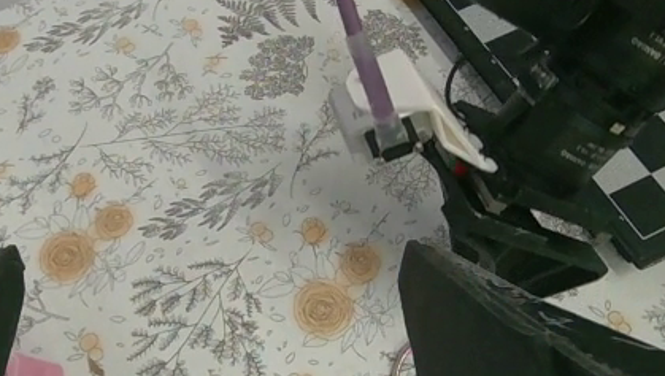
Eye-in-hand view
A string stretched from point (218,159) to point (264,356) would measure 0.150 meters.
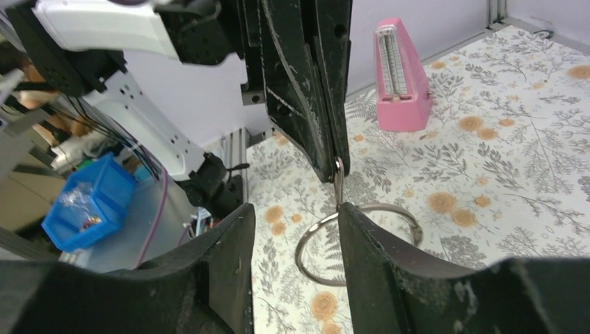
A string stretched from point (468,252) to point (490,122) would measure 0.258 meters.
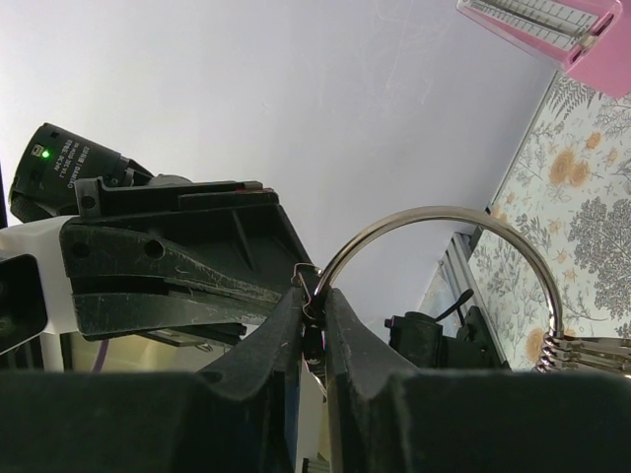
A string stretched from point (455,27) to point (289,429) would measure 0.710 meters.
